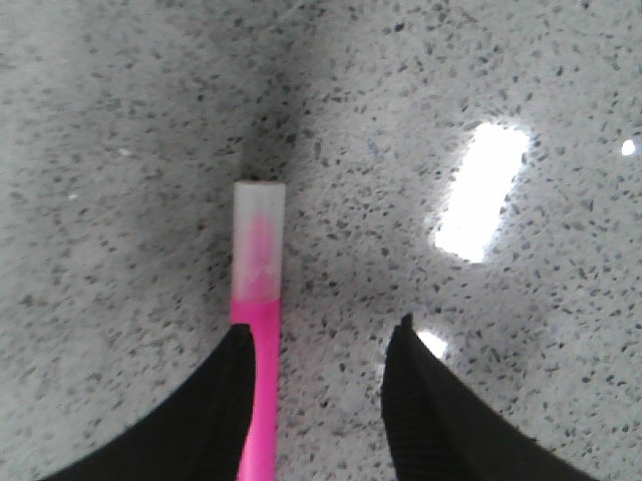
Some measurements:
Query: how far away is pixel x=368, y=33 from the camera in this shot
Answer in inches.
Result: about 5.6 inches
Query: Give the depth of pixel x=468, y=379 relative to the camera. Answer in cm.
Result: about 15.3 centimetres
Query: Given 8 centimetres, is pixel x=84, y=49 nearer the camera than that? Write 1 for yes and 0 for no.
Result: 0
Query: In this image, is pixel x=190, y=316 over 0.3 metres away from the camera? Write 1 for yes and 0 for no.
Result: 0
